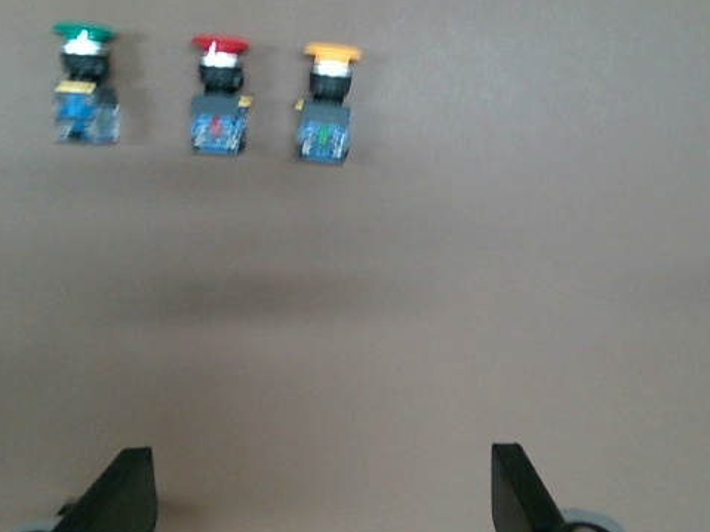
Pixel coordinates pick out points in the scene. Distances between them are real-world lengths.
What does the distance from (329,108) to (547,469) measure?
0.345 meters

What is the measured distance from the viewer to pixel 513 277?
17.52 inches

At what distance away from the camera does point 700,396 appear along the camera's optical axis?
0.468m

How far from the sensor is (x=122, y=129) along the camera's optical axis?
1.374 feet

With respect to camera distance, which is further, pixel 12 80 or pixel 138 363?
pixel 138 363

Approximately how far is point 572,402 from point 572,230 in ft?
0.471

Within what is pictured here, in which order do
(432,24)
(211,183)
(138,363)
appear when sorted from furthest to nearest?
(138,363) > (211,183) > (432,24)

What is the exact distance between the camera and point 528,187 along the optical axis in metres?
0.428

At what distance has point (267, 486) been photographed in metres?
0.490

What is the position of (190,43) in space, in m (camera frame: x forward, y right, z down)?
(0.404, -0.118, -0.159)

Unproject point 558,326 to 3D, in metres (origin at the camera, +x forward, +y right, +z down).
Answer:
(0.454, 0.161, 0.048)

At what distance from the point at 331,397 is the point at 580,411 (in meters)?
0.205

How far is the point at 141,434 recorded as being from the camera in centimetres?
47.9

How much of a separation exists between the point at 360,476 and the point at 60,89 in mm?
373

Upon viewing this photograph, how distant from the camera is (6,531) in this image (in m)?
0.501

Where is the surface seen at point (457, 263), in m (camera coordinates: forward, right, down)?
(0.442, 0.079, -0.003)

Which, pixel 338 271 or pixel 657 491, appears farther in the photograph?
pixel 657 491

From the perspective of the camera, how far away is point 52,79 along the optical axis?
41.0 centimetres

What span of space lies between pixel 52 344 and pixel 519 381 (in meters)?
0.376

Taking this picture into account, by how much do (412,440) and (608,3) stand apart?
36.5cm

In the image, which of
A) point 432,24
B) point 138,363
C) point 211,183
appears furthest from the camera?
point 138,363

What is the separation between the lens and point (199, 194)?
43.1cm

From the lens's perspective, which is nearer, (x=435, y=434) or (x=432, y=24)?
(x=432, y=24)
